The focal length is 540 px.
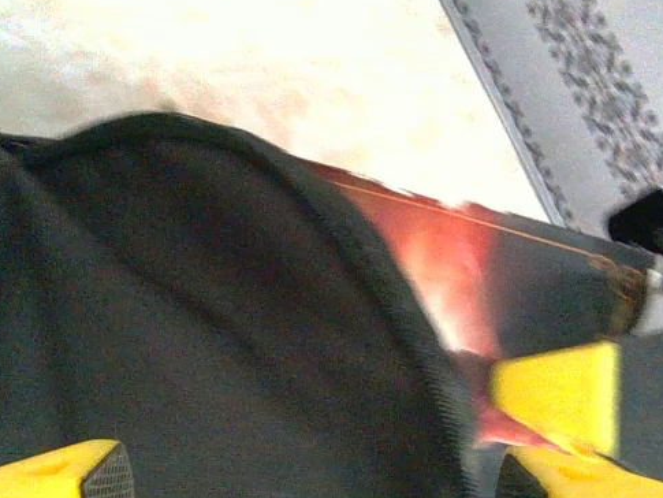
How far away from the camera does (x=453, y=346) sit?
19.0cm

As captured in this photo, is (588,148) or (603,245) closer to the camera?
(603,245)

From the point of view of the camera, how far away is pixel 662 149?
583 mm

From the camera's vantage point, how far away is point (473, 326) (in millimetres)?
192

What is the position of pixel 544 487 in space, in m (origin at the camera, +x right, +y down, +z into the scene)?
(0.031, 0.034, 0.076)

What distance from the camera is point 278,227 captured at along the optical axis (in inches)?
7.13

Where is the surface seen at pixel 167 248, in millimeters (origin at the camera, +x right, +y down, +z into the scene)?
(-64, 0, 209)

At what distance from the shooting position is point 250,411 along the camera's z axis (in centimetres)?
18.5

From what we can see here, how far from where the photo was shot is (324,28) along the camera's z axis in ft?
1.775

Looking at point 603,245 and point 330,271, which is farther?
point 603,245

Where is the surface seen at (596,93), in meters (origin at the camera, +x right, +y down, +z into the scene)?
(0.298, -0.174, 0.621)

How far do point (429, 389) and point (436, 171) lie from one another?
1.397ft

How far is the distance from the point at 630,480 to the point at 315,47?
508 millimetres

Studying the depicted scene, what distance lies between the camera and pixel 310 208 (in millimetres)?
171

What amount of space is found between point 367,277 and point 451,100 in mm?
483

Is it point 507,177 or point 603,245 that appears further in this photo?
point 507,177

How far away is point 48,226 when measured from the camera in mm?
222

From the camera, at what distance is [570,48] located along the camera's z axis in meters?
0.628

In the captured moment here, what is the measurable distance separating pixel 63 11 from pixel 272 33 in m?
0.180

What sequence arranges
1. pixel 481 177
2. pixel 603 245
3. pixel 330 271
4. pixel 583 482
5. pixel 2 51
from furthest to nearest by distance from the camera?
pixel 481 177 → pixel 2 51 → pixel 603 245 → pixel 330 271 → pixel 583 482

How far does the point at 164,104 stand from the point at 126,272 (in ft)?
0.849

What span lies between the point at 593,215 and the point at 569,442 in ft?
1.844

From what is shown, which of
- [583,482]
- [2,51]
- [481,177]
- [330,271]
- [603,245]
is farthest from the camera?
[481,177]
